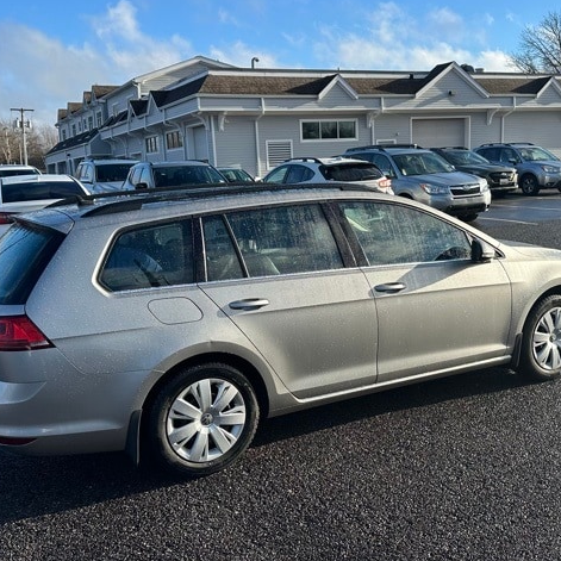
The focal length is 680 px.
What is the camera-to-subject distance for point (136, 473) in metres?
4.05

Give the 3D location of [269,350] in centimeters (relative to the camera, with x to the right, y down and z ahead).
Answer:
(-6, 42, 398)

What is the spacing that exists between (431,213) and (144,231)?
2.06 metres

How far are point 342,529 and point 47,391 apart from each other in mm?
1665

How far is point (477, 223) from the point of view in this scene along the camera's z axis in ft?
52.5

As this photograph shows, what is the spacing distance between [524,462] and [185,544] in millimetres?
2035

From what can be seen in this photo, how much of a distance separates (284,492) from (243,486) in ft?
0.83

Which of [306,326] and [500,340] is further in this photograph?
[500,340]

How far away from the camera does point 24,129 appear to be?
68985mm

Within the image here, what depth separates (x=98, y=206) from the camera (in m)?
4.01

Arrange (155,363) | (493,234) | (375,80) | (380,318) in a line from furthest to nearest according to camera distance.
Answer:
(375,80), (493,234), (380,318), (155,363)

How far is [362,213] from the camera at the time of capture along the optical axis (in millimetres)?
4543

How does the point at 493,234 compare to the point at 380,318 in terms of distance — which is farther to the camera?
the point at 493,234

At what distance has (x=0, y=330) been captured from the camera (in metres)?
3.53

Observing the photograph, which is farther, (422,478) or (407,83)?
(407,83)

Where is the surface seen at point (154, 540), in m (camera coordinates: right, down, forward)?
(-0.63, 1.29, 3.33)

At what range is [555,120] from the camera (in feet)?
117

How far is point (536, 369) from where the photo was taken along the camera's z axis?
5.09 meters

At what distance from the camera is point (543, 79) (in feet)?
114

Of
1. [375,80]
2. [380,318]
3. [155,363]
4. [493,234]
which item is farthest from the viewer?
[375,80]

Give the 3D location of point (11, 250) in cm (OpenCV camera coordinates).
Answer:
(-162, -18, 411)

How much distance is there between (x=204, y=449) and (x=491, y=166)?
20688mm

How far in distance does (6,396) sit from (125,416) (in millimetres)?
613
